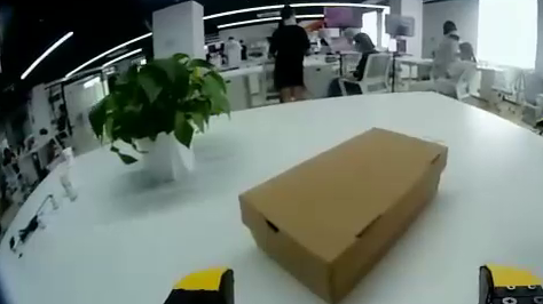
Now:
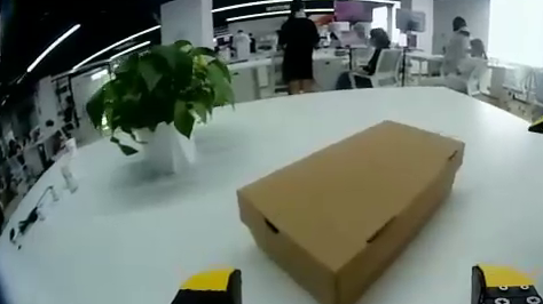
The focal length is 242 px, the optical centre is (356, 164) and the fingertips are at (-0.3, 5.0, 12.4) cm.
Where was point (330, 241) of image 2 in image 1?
[324, 236]
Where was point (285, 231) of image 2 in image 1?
[285, 229]
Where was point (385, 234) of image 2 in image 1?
[373, 230]
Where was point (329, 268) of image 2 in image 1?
[324, 259]
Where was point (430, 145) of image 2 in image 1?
[415, 150]
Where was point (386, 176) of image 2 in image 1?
[374, 179]
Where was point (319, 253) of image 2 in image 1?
[315, 247]
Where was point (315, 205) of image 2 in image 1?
[310, 206]
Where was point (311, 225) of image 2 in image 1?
[307, 224]
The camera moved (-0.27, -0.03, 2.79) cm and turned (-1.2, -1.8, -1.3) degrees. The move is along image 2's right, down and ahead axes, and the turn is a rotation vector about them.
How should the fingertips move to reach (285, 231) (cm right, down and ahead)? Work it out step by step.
In image 1: (285, 229)
Lens distortion: small
With the camera's turn undone = (285, 229) rotated by (1.2, 1.8, 1.3) degrees = (292, 222)
Parallax in y = 222 - 231 = -9 px, too small to triangulate
Estimated depth ≈ 19.8 cm
Right of the camera ≈ -6.1 cm
Down from the camera ≈ 5.9 cm
From the fingertips = (right, down, depth) - fingertips = (-6.1, 5.9, 19.8) - (-0.3, 5.0, 12.4) = (-5.8, 0.9, 7.4) cm
Between the fingers? no
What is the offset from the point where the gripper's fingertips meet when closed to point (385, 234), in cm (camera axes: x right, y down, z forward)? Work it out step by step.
In image 1: (373, 230)
Lens distortion: small
With the camera's turn undone = (373, 230) rotated by (1.2, 1.8, 1.3) degrees = (379, 225)
Parallax in y = 225 - 234 = -9 px, too small to triangulate
Estimated depth ≈ 21.1 cm
Right of the camera ≈ 2.6 cm
Down from the camera ≈ 6.4 cm
From the fingertips = (right, down, depth) - fingertips = (2.6, 6.4, 21.1) - (-0.3, 5.0, 12.4) = (2.9, 1.4, 8.7) cm
Between the fingers? no
